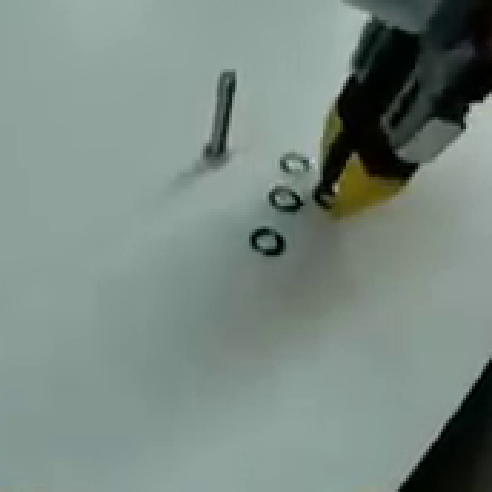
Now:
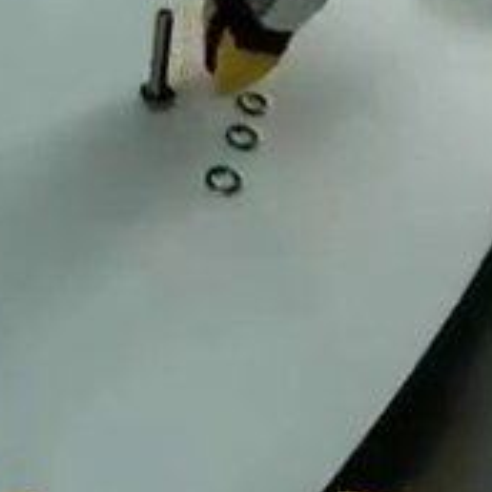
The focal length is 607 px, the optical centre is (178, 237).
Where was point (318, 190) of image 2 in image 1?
[362, 254]
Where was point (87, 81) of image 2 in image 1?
[142, 146]
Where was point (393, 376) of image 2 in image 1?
[432, 436]
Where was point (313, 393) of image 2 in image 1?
[355, 452]
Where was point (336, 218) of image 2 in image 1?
[379, 282]
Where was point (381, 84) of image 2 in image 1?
hidden
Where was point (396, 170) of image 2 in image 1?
[437, 234]
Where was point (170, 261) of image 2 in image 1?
[219, 323]
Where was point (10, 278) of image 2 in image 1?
[62, 335]
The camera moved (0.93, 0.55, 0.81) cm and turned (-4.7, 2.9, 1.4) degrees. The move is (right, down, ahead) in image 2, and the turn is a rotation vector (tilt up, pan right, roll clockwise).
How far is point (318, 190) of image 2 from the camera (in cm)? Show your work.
Match in image 1: (362, 254)
Lens distortion: too large to triangulate
Depth ≈ 31.4 cm
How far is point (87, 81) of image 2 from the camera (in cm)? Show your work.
Match in image 1: (142, 146)
Lens distortion: too large to triangulate
Depth ≈ 34.7 cm
